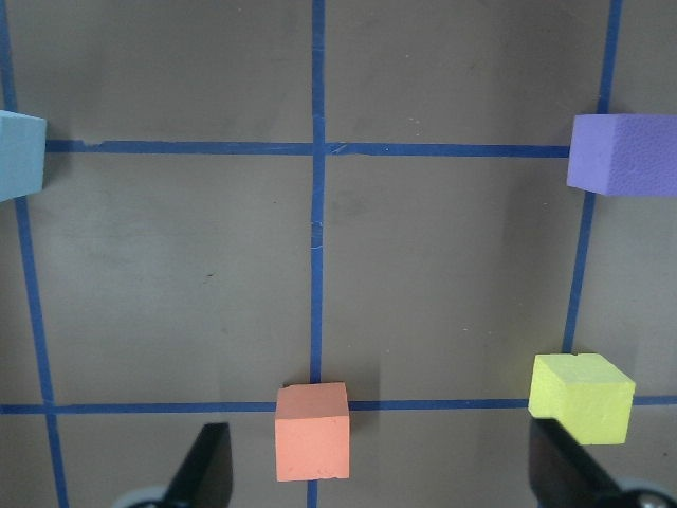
Tell me how wide the resting block at <311, 413> is.
Answer: 0.060m
